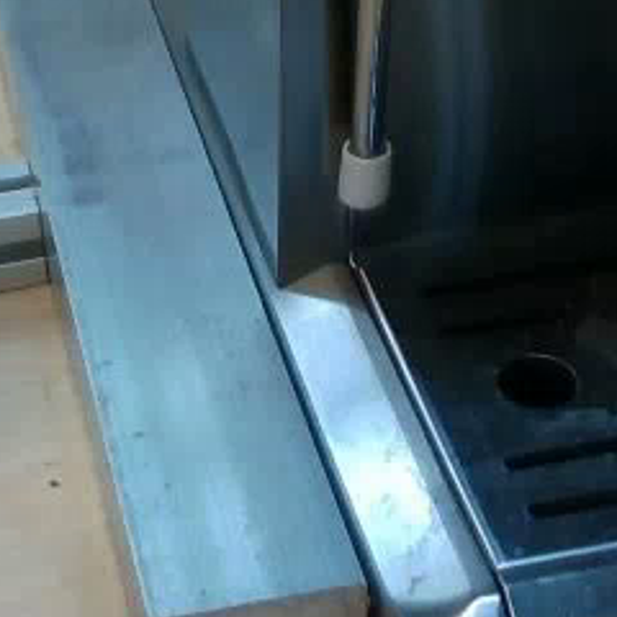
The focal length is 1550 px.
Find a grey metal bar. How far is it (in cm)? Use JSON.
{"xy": [240, 561], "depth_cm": 35.7}
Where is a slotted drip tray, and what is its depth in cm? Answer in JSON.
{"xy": [615, 394], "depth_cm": 37.5}
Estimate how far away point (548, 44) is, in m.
0.38
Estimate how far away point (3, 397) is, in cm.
47.3
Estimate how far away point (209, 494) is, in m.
0.37
